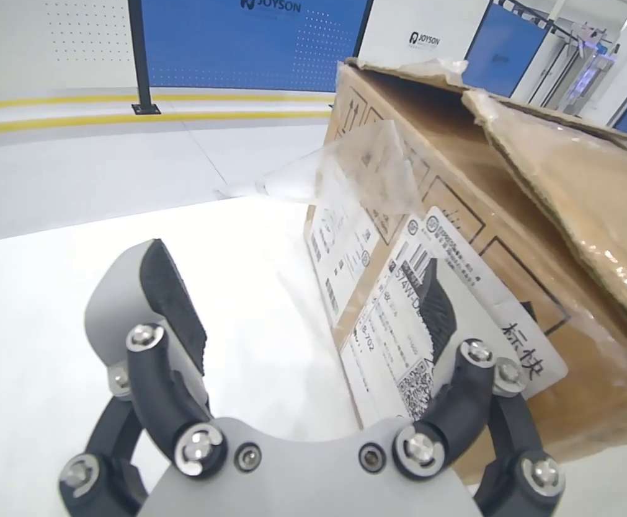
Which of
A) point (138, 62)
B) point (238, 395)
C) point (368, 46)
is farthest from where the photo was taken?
point (368, 46)

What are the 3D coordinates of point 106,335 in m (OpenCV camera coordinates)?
(-0.059, 0.022, 0.082)

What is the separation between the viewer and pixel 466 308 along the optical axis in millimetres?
97

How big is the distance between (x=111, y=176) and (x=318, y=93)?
1624 mm

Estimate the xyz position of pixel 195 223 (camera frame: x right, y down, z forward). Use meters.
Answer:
(-0.116, -0.035, 0.287)

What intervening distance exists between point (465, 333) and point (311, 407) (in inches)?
5.44

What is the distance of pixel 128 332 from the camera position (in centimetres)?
8.3

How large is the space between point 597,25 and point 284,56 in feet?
20.873

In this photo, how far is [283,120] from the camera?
6.672ft

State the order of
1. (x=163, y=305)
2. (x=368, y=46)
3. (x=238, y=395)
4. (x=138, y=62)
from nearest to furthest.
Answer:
(x=163, y=305), (x=238, y=395), (x=138, y=62), (x=368, y=46)

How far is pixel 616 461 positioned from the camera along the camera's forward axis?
0.664 feet

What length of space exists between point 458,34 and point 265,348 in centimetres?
336.8

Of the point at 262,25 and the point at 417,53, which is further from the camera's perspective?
the point at 417,53

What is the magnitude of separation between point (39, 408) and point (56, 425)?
15 mm

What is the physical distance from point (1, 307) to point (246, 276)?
0.563 ft

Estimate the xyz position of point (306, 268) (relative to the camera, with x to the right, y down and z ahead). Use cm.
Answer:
(-0.7, 0.9, 27.9)

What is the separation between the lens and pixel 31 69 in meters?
1.284

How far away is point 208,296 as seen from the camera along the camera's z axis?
0.236 metres

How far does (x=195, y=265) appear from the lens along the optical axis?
0.834 ft

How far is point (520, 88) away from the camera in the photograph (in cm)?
375.5

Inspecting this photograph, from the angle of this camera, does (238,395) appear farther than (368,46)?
No

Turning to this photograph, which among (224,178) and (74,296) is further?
(224,178)

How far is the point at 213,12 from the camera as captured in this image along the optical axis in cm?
150.4
